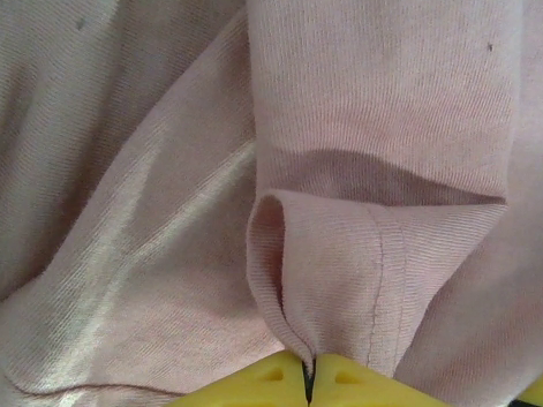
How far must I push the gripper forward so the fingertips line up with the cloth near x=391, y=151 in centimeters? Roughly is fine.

3 cm

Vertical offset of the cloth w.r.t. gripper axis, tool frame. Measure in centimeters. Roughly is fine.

4 cm up

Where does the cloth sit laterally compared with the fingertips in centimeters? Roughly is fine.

2 cm to the right

